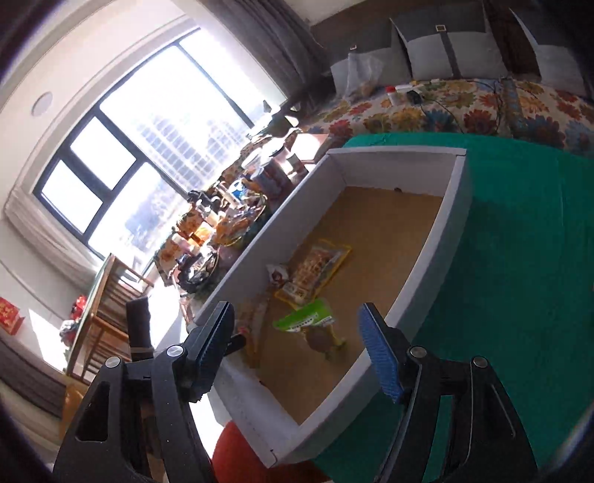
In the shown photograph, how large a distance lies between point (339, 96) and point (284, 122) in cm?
42.0

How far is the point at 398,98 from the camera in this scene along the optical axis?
0.78 metres

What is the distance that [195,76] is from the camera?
88.61 inches

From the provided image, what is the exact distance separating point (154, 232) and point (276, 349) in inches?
121.37

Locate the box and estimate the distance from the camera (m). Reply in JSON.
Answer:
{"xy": [430, 256], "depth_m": 0.208}

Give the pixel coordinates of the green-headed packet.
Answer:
(315,327)

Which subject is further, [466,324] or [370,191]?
[370,191]

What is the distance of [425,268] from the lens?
205 millimetres

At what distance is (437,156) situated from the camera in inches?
11.18

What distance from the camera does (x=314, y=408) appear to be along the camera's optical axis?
276 millimetres

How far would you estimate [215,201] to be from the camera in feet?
3.40

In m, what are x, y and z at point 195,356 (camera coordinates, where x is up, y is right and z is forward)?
(-0.041, -0.037, 0.073)

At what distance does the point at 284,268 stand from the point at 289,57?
166.9 centimetres

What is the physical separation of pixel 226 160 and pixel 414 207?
123.17 inches

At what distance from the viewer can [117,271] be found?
2023 millimetres

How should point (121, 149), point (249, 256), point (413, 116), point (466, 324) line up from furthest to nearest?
point (121, 149) → point (413, 116) → point (249, 256) → point (466, 324)

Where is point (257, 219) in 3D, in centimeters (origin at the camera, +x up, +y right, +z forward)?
(9.3, -12.4, 76.4)

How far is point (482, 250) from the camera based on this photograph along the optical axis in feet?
0.83

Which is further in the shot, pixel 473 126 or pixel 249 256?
pixel 473 126
